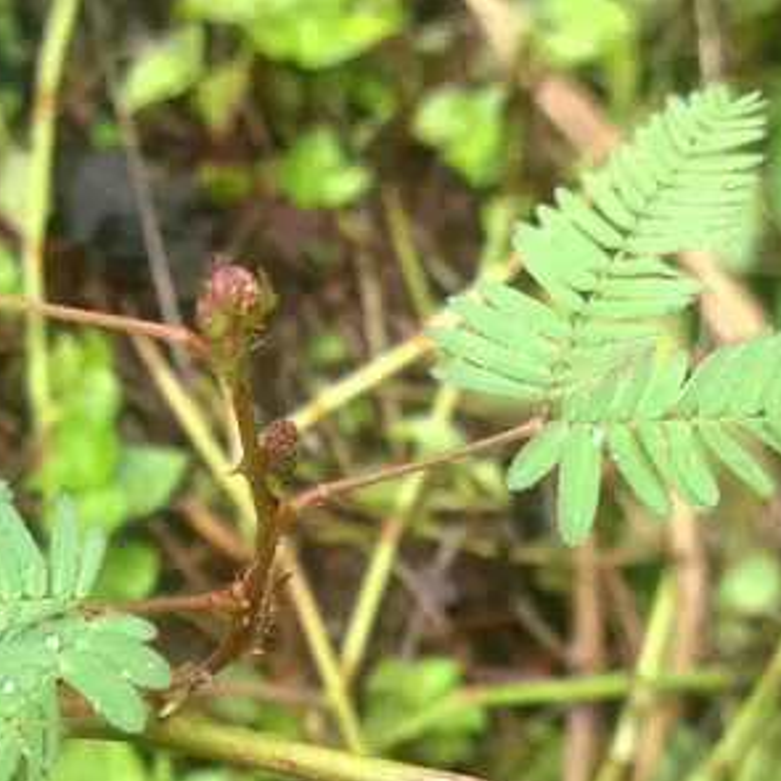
Question: camera to the reddish brown stem at (260, 504) distance pls
Answer: 121 mm

Question: depth check: the spot at (409, 255) beyond the spot at (652, 438)?
Answer: yes

Question: Give me the range from the camera to the branching stem at (78, 721).
Answer: 134 mm

